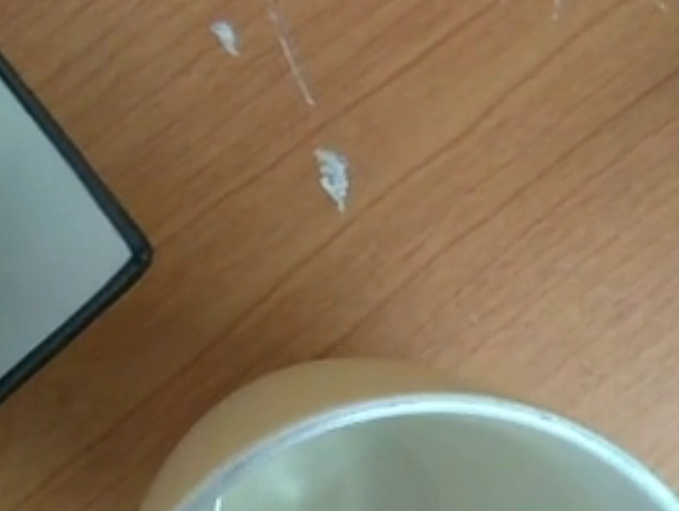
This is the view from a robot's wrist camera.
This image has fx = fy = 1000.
Measured from the camera, point (x=273, y=29) sits behind point (x=548, y=425) by 4 in.
The distance from the camera to point (x=576, y=286) is 9 in.
Along the camera's viewing axis, point (x=677, y=369) is 9 in out.
The estimated distance from point (x=161, y=395) to point (x=677, y=369) is 5 in.
